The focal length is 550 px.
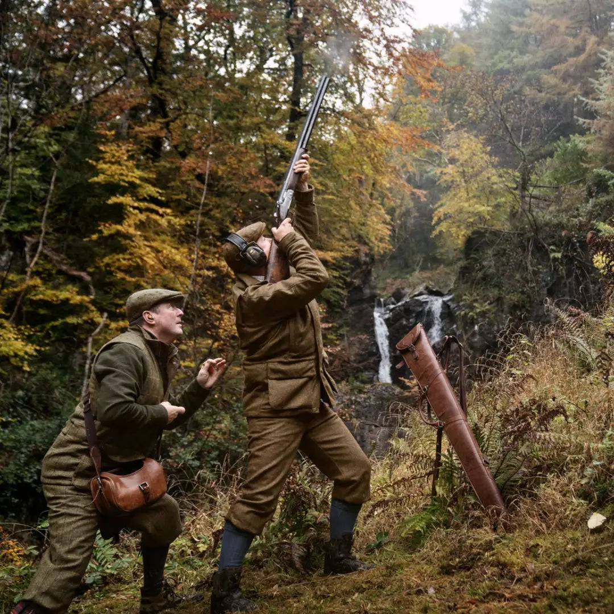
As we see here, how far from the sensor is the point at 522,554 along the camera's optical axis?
301 cm

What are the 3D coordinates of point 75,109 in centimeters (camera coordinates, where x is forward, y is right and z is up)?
(1283, -535, 458)

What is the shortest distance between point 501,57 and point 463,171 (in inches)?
521

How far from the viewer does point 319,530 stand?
414 cm

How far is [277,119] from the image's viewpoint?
12.8 m

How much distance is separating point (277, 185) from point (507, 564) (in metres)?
10.2

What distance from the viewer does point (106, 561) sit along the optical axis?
15.1 ft

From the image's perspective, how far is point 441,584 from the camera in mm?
3008

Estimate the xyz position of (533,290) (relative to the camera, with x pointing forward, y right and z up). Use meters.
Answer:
(13.89, 5.68, 0.42)

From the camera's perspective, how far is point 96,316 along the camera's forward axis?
1095 centimetres

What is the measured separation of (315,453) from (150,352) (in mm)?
1213

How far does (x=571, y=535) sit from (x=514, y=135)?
26.5 m

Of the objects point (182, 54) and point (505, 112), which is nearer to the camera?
point (182, 54)

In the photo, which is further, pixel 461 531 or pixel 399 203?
pixel 399 203

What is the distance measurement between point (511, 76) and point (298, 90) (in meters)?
14.8

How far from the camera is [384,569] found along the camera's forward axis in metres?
3.42

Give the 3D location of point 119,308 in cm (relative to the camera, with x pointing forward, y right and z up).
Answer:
(1216, -412, -3)

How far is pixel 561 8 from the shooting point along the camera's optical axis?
26.3 m

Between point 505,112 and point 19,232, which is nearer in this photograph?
point 19,232

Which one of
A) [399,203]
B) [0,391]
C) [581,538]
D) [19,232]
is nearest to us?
[581,538]

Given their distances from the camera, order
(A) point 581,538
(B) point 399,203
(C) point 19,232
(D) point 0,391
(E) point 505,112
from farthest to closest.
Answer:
(B) point 399,203 → (E) point 505,112 → (C) point 19,232 → (D) point 0,391 → (A) point 581,538

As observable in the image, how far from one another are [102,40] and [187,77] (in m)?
2.04

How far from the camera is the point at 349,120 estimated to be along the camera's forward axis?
1274 centimetres
